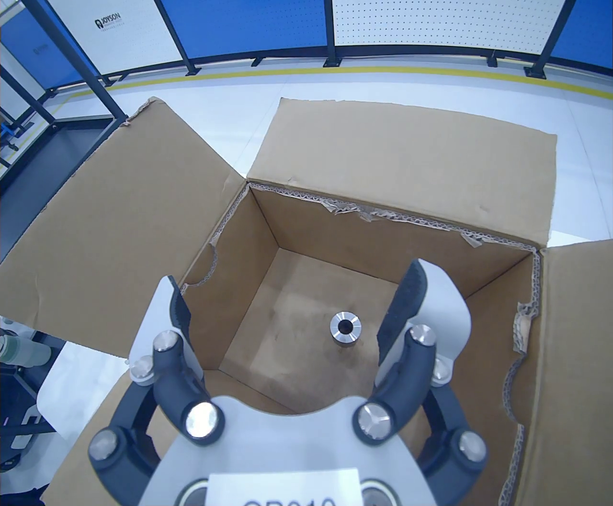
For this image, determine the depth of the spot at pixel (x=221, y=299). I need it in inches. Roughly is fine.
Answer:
12in.
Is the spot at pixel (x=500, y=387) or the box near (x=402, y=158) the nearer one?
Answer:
The spot at pixel (x=500, y=387).
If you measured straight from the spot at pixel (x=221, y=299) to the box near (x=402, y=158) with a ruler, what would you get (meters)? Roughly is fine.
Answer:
0.27m.
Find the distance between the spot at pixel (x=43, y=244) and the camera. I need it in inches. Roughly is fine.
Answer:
7in.
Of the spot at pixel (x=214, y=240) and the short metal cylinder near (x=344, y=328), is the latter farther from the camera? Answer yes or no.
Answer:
Yes.
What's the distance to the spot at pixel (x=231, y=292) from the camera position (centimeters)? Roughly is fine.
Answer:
32cm.
